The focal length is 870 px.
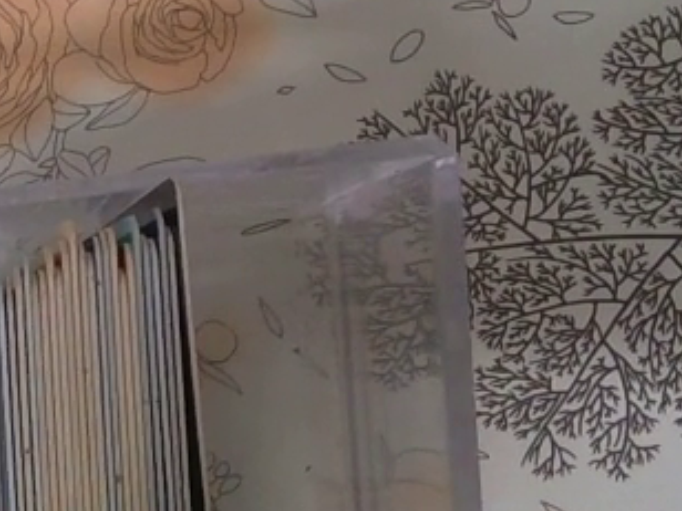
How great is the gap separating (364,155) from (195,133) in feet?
0.106

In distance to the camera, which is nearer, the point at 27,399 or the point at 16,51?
the point at 27,399

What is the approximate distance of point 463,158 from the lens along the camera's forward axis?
16.2cm

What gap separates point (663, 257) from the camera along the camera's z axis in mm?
160

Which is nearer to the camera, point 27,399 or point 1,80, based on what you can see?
point 27,399

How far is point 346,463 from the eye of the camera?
0.525ft

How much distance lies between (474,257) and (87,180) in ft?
0.242

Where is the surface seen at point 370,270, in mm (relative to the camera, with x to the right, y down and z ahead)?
(5, 3, 162)

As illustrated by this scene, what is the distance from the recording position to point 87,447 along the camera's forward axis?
0.352 ft

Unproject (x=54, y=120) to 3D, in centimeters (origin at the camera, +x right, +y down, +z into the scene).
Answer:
(-5.6, -2.7, 16.5)

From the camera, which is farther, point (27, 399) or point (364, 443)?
point (364, 443)

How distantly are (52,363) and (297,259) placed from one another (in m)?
0.063

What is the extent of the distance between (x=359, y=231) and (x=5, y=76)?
0.252 feet

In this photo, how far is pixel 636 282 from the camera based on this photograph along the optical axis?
0.160 meters

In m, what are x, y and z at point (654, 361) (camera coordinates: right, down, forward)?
(0.054, 0.019, 0.159)

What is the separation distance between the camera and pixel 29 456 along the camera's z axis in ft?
0.348

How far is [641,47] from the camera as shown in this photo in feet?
0.531

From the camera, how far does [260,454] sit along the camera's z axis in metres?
0.161

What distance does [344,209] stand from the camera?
0.162 metres

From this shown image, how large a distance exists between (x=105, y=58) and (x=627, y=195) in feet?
0.328

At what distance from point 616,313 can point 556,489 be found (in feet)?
0.108
